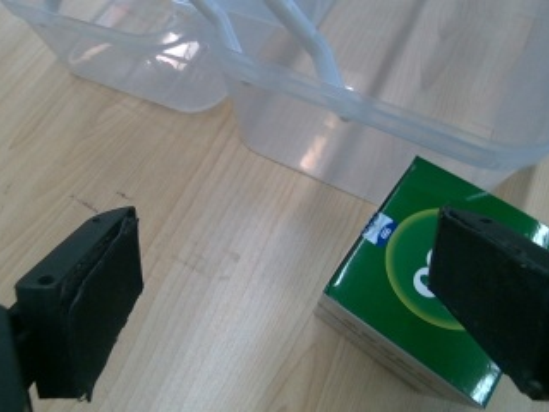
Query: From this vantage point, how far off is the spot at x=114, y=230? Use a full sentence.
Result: The camera sees the spot at x=114, y=230 at a depth of 8.2 cm.
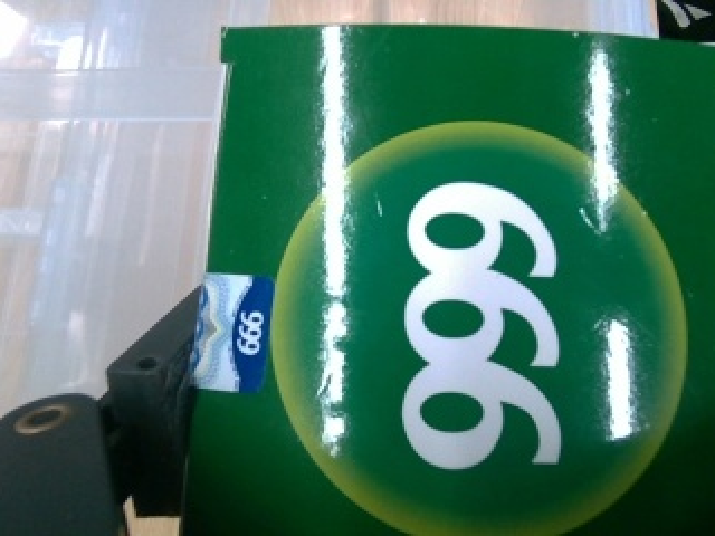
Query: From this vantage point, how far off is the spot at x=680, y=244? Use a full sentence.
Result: The camera sees the spot at x=680, y=244 at a depth of 6.7 cm.
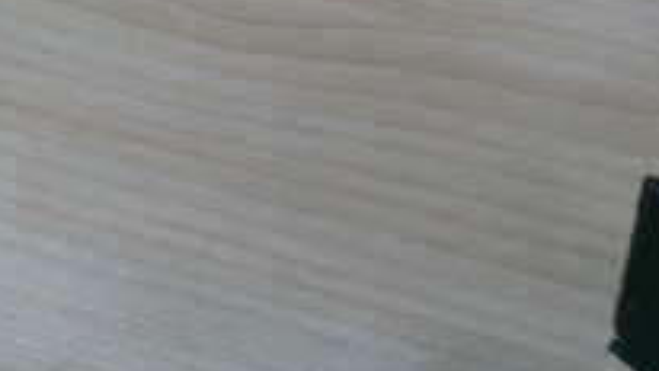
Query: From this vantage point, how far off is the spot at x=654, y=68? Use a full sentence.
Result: The camera sees the spot at x=654, y=68 at a depth of 16.6 cm.
